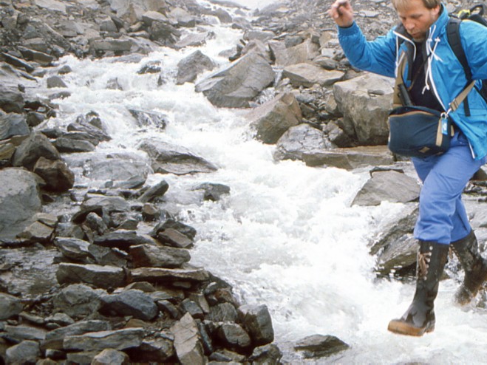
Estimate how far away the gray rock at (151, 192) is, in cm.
727.7
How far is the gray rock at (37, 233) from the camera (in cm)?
569.9
